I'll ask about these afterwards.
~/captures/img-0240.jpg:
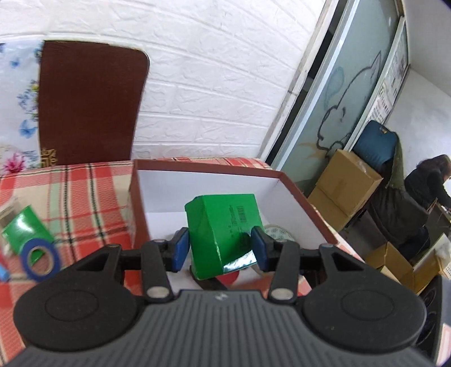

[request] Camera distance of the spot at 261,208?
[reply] roughly 45.5 cm
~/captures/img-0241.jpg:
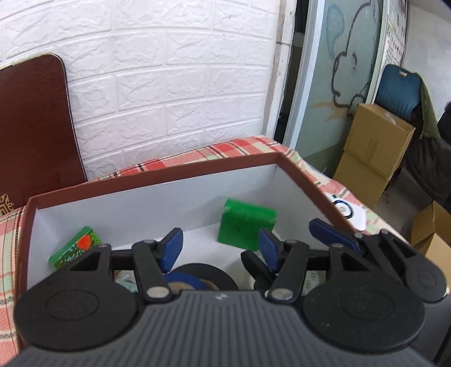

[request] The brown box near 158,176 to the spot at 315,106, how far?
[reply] roughly 70.7 cm
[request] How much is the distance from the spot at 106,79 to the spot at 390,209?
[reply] roughly 162.2 cm
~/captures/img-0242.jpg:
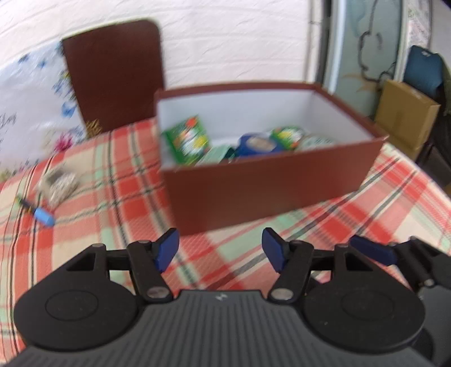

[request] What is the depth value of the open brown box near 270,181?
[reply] roughly 19.9 cm
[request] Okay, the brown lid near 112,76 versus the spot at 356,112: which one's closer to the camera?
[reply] the spot at 356,112
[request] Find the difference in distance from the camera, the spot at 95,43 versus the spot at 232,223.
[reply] roughly 6.2 cm
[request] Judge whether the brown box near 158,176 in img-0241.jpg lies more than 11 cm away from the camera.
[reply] yes
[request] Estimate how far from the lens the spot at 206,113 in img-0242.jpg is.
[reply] roughly 32.8 cm
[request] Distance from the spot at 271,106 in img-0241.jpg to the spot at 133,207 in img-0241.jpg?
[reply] roughly 49.1 cm
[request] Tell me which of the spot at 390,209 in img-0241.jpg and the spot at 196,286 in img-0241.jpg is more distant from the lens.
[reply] the spot at 390,209 in img-0241.jpg
